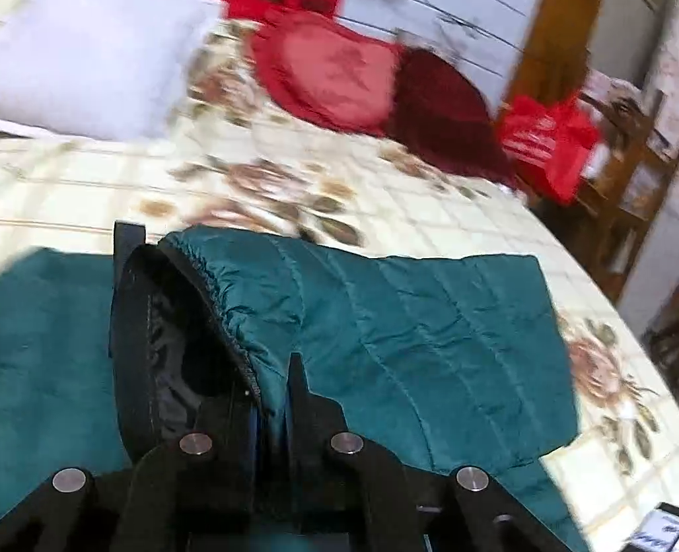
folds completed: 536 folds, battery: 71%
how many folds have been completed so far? 536 folds
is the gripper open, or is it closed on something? closed on some fabric
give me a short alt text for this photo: gripper holding teal quilted fabric on a bed
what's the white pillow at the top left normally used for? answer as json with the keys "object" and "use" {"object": "white pillow", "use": "resting your head on"}
distance the red cushion at column 331, row 74 and the point at column 567, row 49 0.956 m
